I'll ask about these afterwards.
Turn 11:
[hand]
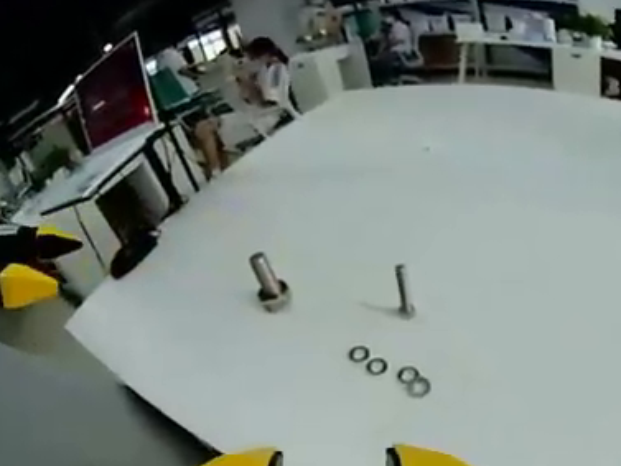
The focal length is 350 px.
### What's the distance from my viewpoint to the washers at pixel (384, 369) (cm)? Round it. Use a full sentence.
In this image, the depth of the washers at pixel (384, 369) is roughly 28 centimetres.

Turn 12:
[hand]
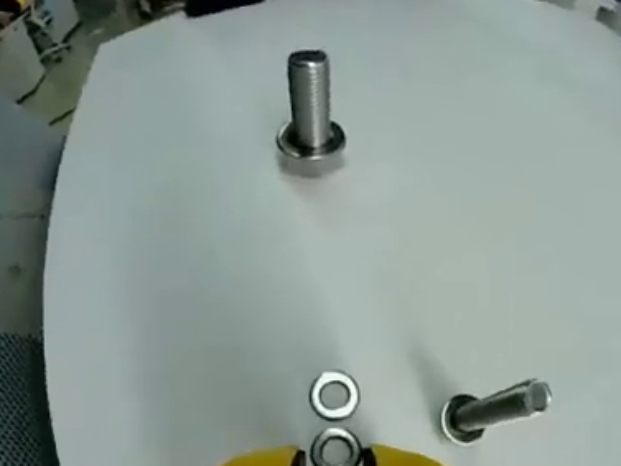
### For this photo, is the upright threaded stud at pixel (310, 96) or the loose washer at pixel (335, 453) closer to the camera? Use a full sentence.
Between the loose washer at pixel (335, 453) and the upright threaded stud at pixel (310, 96), the nearer to the camera turns out to be the loose washer.

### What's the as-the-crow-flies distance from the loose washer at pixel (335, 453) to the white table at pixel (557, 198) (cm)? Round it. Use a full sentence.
The real-world distance between the loose washer at pixel (335, 453) and the white table at pixel (557, 198) is approximately 20 centimetres.

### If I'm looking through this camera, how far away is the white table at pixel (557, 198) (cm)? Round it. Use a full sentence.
From the viewpoint of this photo, the white table at pixel (557, 198) is 18 centimetres away.

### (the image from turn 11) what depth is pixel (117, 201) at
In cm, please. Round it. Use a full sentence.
The distance between the lens and pixel (117, 201) is 229 centimetres.

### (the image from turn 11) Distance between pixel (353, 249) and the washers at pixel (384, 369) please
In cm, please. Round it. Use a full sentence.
The 3D distance between pixel (353, 249) and the washers at pixel (384, 369) comes to 18 centimetres.

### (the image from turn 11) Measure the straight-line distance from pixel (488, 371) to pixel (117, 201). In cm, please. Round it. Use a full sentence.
Pixel (488, 371) and pixel (117, 201) are 260 centimetres apart.

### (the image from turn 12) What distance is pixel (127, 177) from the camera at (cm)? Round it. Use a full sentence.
Relative to the camera, pixel (127, 177) sits at a depth of 21 centimetres.

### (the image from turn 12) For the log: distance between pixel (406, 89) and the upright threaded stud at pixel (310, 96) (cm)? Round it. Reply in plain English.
Straight-line distance, pixel (406, 89) to the upright threaded stud at pixel (310, 96): 13 centimetres.

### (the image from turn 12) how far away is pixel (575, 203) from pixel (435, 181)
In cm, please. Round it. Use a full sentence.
Going straight from pixel (435, 181) to pixel (575, 203) covers 10 centimetres.

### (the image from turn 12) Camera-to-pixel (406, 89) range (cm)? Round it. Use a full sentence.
In camera coordinates, pixel (406, 89) has a depth of 25 centimetres.

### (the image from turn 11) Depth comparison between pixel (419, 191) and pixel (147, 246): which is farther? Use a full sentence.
Measured from the camera, the farther of pixel (419, 191) and pixel (147, 246) is pixel (147, 246).

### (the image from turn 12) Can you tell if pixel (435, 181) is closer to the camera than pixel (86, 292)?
Nope.

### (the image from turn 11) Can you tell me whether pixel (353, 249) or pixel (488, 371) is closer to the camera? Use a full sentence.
In the depth comparison of pixel (353, 249) and pixel (488, 371), the closer one is pixel (488, 371).

